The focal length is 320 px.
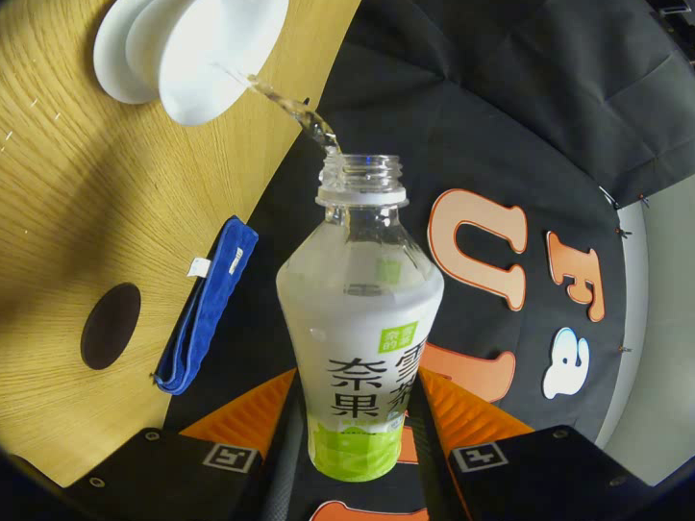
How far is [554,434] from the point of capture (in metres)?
0.066

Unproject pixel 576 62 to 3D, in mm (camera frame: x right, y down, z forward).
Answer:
(703, -659, 545)

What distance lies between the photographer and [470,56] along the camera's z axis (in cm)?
60.8

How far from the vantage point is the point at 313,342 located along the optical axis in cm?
9.5

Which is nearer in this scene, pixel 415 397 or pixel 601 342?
pixel 415 397

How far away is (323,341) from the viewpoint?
9.3 cm

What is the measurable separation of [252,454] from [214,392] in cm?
52.7

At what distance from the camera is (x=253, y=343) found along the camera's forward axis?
539 millimetres

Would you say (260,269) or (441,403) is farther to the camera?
(260,269)

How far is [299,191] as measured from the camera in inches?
22.93

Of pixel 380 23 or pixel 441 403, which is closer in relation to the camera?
pixel 441 403

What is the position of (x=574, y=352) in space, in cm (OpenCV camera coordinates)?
(66.6, 33.0, 69.8)

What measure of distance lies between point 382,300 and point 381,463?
11.9 centimetres

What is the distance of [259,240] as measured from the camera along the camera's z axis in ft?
1.863

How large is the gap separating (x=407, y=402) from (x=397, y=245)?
3.20 inches

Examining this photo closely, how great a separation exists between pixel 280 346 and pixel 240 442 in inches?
19.24

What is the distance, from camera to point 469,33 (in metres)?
0.559
